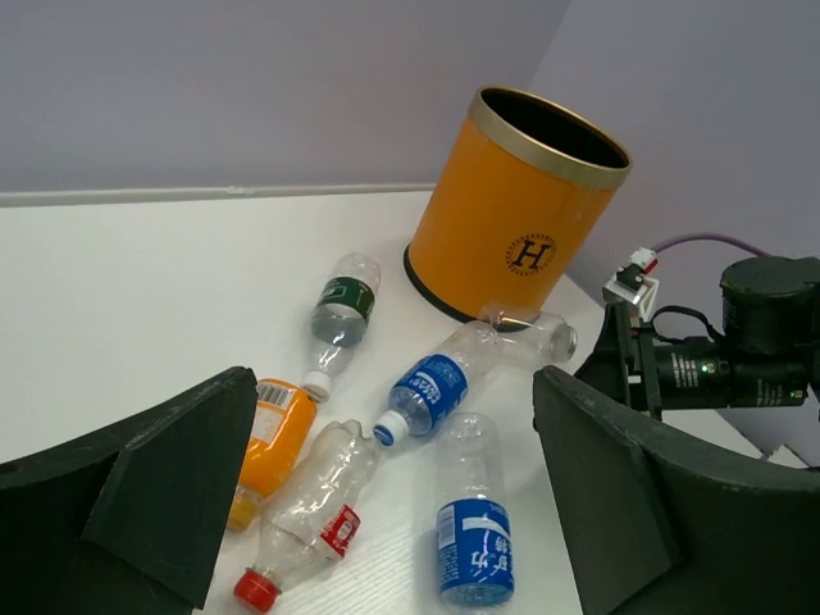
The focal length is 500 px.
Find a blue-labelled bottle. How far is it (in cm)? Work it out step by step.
Pixel: (437, 383)
Edges: (416, 364), (458, 406)
Apparent span = √((458 - 416)² + (406 - 364)²) = 59 px
Real span ≈ 6.2 cm
Distance from the camera = focal length · real span / apparent span = 500 · 6.2 / 59 = 52.5 cm
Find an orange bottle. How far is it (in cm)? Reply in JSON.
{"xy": [286, 410], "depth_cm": 41.4}
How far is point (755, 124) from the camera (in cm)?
70.5
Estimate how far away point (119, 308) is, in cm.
51.5
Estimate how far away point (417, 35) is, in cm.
77.0
